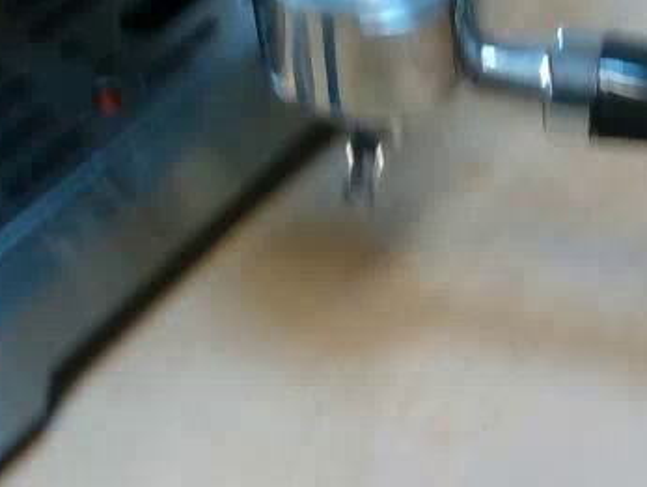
Operator: Estimate depth: pixel (638, 327). Give it in inches.
Robot: 14.5 inches
Operator: The holder located at (364, 4) is less than 7 inches from camera, true? (yes/no)
Robot: No
Operator: From the camera, how far is the table located at (532, 405)? Give it in inches.
Robot: 13.9 inches
Operator: Does pixel (137, 4) sit beyond the 7 inches mark from the camera? (yes/no)
Robot: Yes
